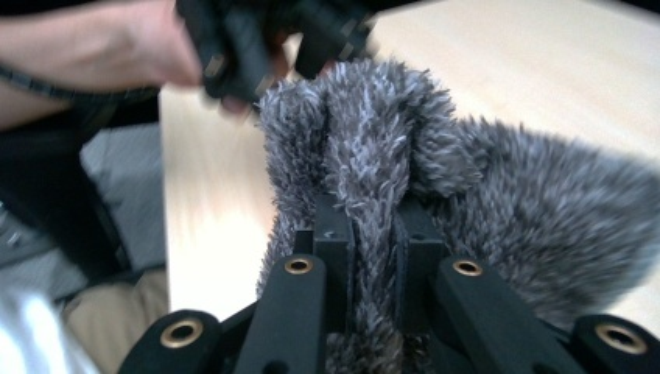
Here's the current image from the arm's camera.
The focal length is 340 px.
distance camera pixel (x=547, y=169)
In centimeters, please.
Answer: Maybe 8.2 cm.
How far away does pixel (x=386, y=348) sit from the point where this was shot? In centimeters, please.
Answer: 7.8 cm, roughly.
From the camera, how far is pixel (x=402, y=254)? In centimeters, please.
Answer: Pixel (x=402, y=254) sits about 7.2 cm away.
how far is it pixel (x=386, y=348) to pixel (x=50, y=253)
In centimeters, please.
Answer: It comes to 141.4 cm.
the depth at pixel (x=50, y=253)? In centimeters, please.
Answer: Estimated at 111.6 cm.
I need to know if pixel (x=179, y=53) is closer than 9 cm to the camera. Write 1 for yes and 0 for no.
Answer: 0
